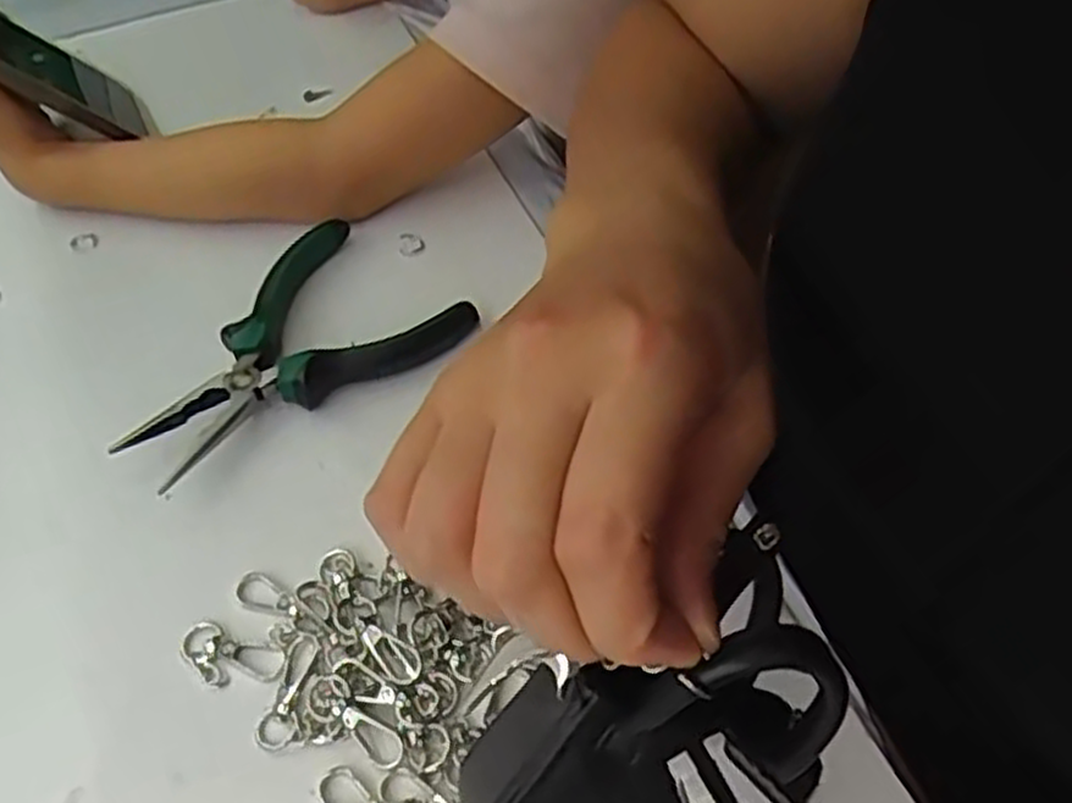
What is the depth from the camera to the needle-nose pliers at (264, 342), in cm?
40.0
